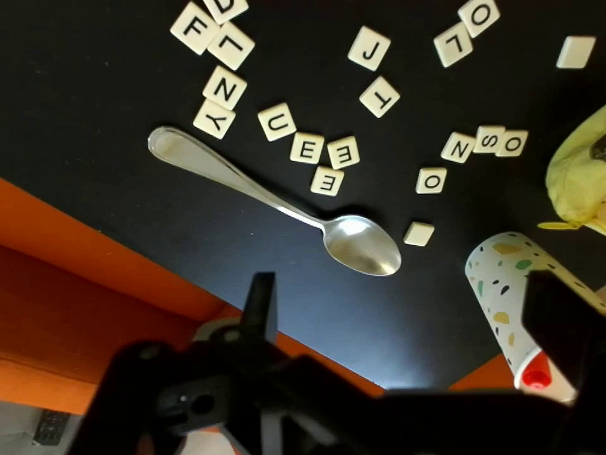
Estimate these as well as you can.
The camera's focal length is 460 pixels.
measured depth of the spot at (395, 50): 272mm
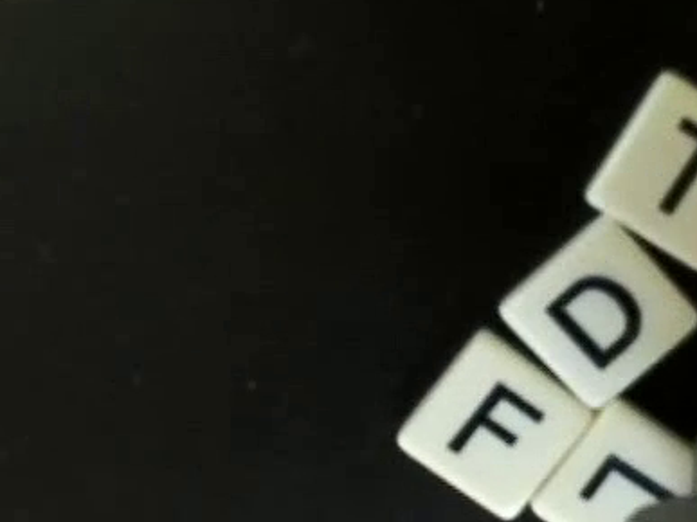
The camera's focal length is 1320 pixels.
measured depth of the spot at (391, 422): 174mm
